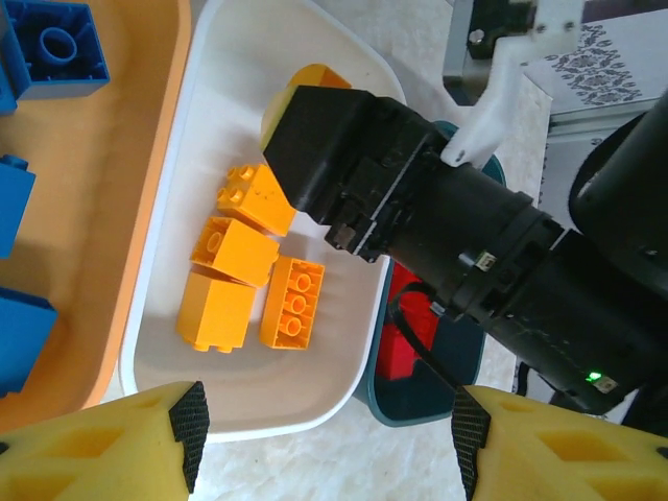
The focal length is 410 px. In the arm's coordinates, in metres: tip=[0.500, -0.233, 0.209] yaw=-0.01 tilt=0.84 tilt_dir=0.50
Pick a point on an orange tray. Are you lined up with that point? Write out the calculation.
Orange tray: pixel (94, 150)
Where the gripper would land, going straight down: (139, 314)
Gap right in the picture ≈ -0.001 m
Gap up in the picture ≈ 0.079 m
Picture right, in the arm's axes = (cos(yaw), sin(yaw)) = (cos(-0.01), sin(-0.01)) = (1.000, -0.010)
Picture up, in the arm's axes = (-sin(yaw), cos(yaw)) = (0.010, 1.000)
Move = gap right × picture right + gap up × picture up = -0.001 × (1.000, -0.010) + 0.079 × (0.010, 1.000) = (0.000, 0.079) m
Goal = tip + move = (0.500, -0.233) + (0.000, 0.079) = (0.500, -0.154) m
Distance to move = √(0.000² + 0.079²) = 0.079 m
Lined up (within 0.02 m)? 0.079 ≥ 0.02, so no
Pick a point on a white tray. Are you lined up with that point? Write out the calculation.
White tray: pixel (265, 391)
Where the gripper would land, going straight down: (139, 314)
Gap right in the picture ≈ 0.094 m
Gap up in the picture ≈ -0.074 m
Picture right, in the arm's axes = (cos(yaw), sin(yaw)) = (cos(-0.01), sin(-0.01)) = (1.000, -0.010)
Picture up, in the arm's axes = (-sin(yaw), cos(yaw)) = (0.010, 1.000)
Move = gap right × picture right + gap up × picture up = 0.094 × (1.000, -0.010) + (-0.074) × (0.010, 1.000) = (0.093, -0.075) m
Goal = tip + move = (0.500, -0.233) + (0.093, -0.075) = (0.593, -0.308) m
Distance to move = √(0.093² + (-0.075)²) = 0.119 m
Lined up (within 0.02 m)? 0.119 ≥ 0.02, so no
